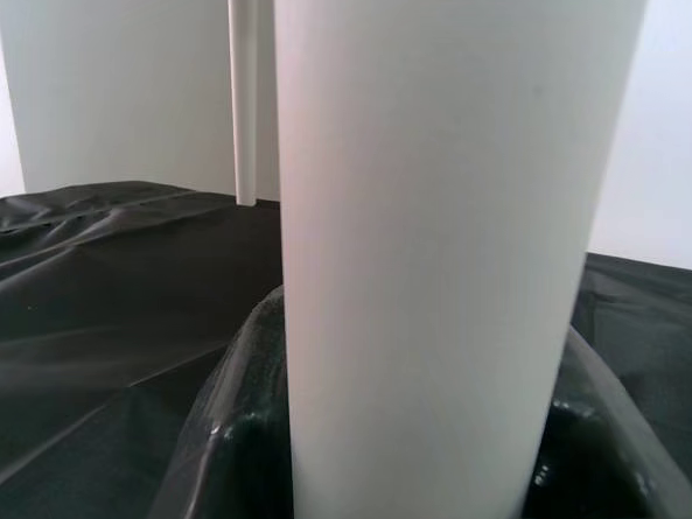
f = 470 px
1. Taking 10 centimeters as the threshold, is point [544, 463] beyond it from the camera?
no
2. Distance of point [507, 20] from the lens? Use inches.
The depth is 1.7 inches.
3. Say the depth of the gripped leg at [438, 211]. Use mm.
50 millimeters or so.
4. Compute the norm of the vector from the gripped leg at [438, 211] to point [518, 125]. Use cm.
Approximately 1.2 centimeters.
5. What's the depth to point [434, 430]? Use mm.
54 millimeters.
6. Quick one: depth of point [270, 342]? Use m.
It's 0.067 meters away.
